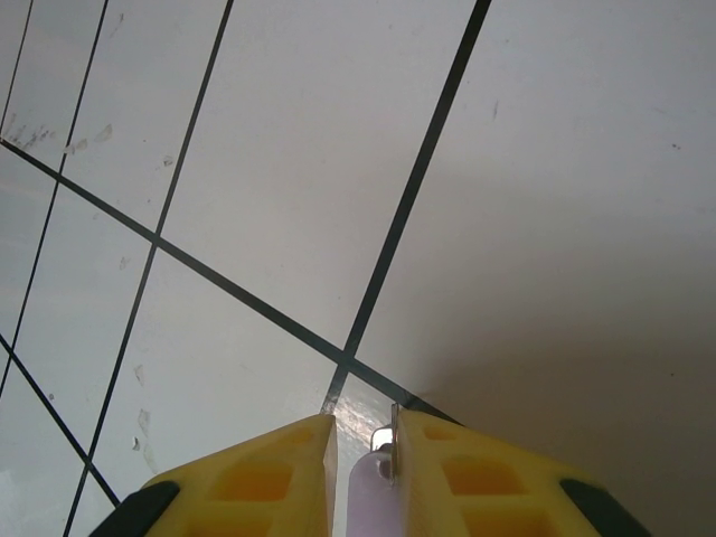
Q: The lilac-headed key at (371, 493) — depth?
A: 0.107 m
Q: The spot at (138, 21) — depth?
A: 0.194 m
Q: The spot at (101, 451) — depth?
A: 0.179 m
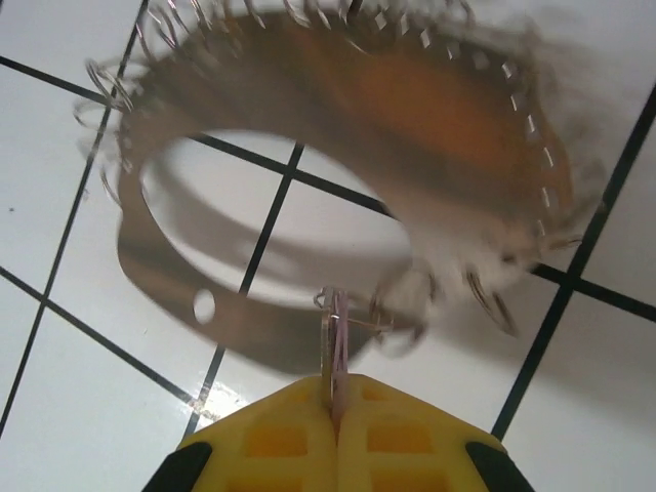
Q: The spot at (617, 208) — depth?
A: 0.115 m
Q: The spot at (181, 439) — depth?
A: 0.164 m
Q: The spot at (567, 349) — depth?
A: 0.118 m
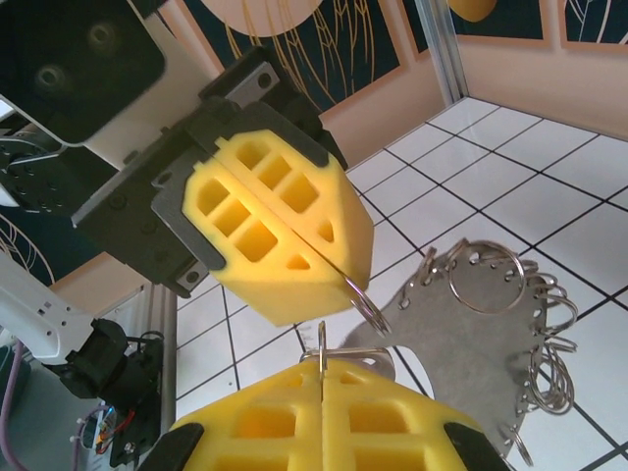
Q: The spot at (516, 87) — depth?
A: 0.668 m
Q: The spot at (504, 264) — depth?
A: 0.119 m
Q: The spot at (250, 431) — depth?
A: 0.071 m
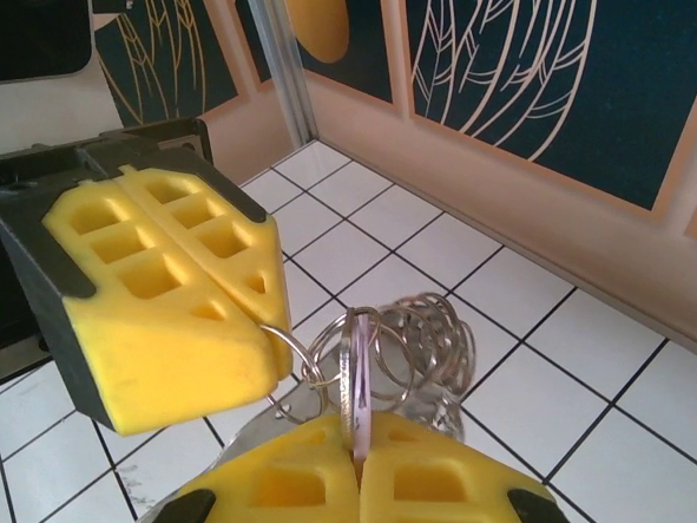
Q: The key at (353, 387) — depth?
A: 0.076 m
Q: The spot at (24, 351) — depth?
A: 0.136 m
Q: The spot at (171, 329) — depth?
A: 0.085 m
